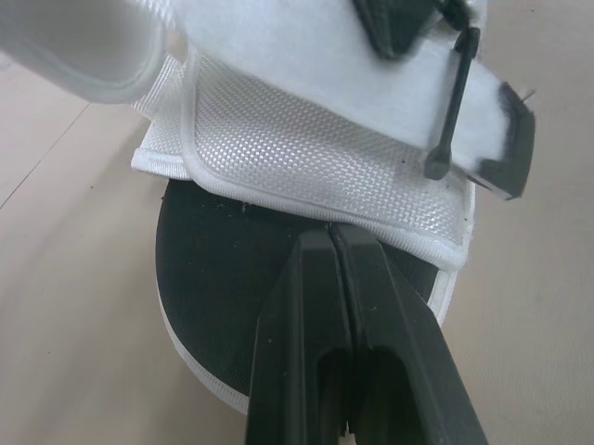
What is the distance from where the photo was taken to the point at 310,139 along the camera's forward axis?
91mm

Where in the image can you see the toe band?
(306,158)

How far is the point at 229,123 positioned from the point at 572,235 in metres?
0.096

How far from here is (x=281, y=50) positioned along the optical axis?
0.064 meters

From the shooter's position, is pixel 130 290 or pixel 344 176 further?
pixel 130 290

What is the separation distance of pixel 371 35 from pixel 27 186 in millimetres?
180

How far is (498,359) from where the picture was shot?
3.30 inches

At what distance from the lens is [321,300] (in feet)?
0.198

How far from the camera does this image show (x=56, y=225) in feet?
0.490

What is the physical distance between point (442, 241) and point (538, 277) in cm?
2.7

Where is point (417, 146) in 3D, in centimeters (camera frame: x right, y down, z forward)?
(2.4, -1.5, 7.3)

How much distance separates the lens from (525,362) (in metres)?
0.082

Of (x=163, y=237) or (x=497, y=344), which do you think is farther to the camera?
(x=163, y=237)

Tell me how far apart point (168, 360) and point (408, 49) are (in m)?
0.093

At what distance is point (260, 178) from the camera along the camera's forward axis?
0.304 ft

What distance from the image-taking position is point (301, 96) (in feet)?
0.220

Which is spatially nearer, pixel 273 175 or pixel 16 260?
pixel 273 175

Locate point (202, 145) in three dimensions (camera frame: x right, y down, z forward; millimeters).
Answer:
(-27, -21, 102)
